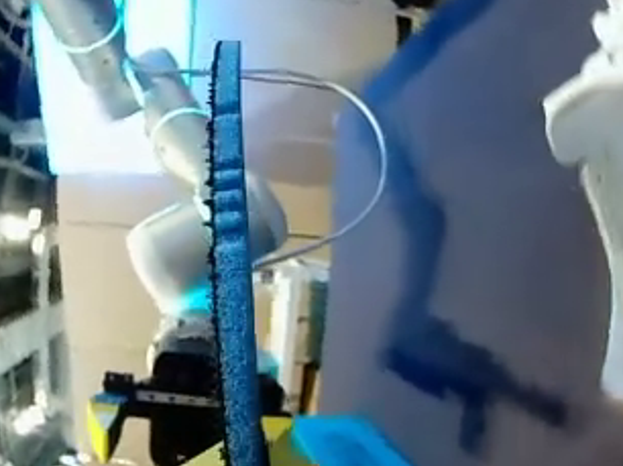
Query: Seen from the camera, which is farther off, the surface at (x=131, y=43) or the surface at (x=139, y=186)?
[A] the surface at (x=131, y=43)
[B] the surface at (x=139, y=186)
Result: [B]
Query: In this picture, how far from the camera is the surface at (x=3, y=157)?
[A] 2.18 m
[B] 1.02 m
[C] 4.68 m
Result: [C]
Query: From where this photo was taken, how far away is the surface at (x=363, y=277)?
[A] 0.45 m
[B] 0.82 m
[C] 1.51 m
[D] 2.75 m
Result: [B]
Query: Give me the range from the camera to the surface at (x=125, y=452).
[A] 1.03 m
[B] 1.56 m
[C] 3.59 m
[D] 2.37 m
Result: [D]
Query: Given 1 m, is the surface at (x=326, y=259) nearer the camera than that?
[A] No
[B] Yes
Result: [A]
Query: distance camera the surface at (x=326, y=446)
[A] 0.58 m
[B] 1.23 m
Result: [A]
